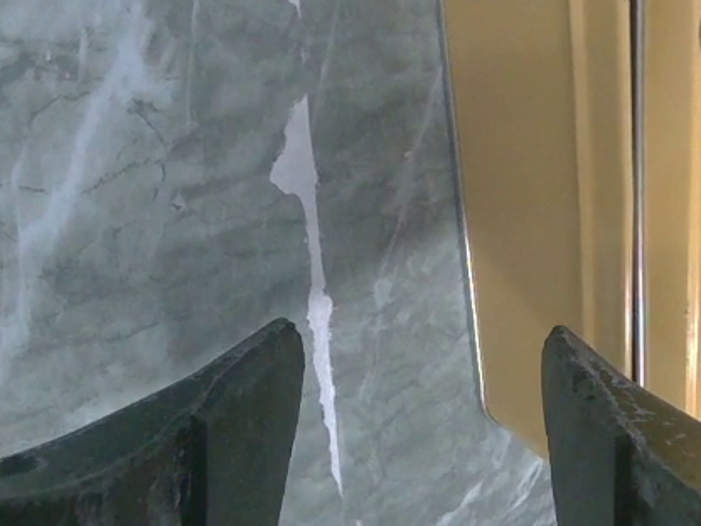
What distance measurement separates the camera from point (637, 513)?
0.071m

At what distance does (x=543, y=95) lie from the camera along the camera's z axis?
14.3 centimetres

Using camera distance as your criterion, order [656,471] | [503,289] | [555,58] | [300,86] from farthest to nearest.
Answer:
1. [503,289]
2. [300,86]
3. [555,58]
4. [656,471]

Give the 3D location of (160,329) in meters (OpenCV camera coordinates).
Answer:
(-0.039, 0.014, 0.161)

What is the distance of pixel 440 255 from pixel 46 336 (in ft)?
0.297

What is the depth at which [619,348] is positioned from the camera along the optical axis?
0.147 m

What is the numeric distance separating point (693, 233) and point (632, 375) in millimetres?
35

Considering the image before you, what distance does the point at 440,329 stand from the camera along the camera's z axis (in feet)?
0.631

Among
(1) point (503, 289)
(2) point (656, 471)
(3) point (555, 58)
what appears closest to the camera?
(2) point (656, 471)

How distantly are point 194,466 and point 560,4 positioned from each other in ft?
0.334

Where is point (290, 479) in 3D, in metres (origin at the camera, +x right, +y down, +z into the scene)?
(-0.014, 0.054, 0.186)

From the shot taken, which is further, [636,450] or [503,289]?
[503,289]

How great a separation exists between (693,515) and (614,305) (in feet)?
0.304

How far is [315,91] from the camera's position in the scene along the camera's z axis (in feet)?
0.525

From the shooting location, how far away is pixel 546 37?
5.41 inches

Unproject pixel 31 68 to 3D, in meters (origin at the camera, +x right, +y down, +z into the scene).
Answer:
(-0.056, -0.035, 0.137)

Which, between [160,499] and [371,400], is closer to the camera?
[160,499]

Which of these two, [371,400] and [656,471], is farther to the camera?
[371,400]

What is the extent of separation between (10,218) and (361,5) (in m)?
0.082

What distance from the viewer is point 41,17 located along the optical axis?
5.33 inches

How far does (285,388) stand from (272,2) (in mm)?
78

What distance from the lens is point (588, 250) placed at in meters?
0.146

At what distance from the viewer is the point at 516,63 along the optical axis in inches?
5.83
